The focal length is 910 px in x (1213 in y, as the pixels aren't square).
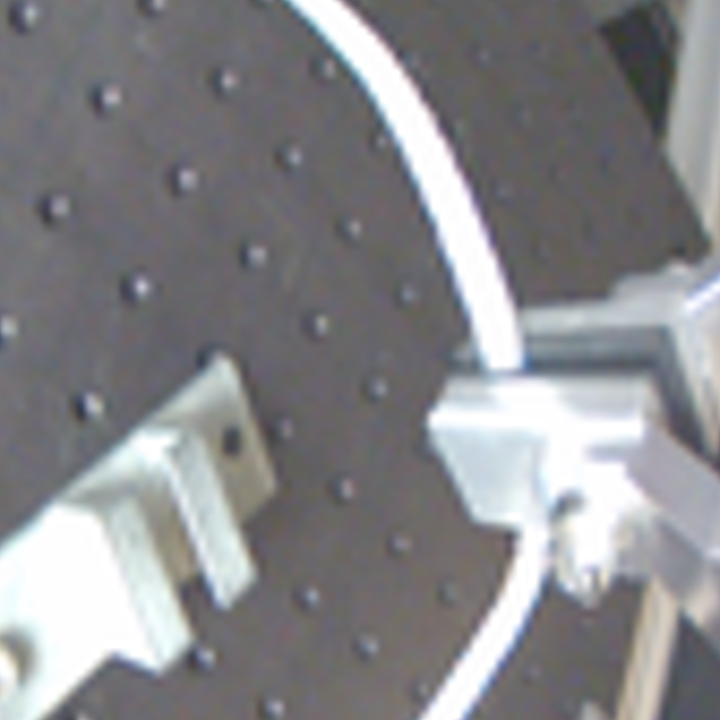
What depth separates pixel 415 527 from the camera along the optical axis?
270mm

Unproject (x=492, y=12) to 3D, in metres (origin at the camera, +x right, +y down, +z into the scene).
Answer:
(0.047, -0.090, 0.308)

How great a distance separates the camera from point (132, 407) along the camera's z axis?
0.21 m

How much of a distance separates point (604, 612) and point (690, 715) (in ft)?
0.36

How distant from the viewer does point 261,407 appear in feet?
0.77

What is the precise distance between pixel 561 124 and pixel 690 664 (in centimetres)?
20.7

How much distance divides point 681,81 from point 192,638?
0.40m

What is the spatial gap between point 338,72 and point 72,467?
0.12 metres

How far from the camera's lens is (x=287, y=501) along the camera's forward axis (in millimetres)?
239

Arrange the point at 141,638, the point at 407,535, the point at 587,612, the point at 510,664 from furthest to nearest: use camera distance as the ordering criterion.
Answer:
the point at 587,612, the point at 510,664, the point at 407,535, the point at 141,638

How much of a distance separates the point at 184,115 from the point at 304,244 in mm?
44

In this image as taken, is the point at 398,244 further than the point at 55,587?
Yes

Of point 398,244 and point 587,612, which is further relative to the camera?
point 587,612

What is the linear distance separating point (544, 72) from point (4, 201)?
0.20 meters

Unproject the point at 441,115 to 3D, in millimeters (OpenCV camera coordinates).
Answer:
(26, -58, 287)

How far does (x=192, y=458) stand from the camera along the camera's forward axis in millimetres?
189

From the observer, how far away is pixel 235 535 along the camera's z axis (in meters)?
0.19

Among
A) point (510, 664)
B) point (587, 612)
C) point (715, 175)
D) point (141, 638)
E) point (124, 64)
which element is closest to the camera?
point (141, 638)

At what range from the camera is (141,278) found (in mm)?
214

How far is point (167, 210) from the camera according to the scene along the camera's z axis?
21.9 centimetres

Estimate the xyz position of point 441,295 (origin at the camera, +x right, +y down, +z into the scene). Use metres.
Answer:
(0.025, -0.015, 0.282)

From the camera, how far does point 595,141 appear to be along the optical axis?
0.35 m

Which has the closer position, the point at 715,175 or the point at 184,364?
the point at 184,364
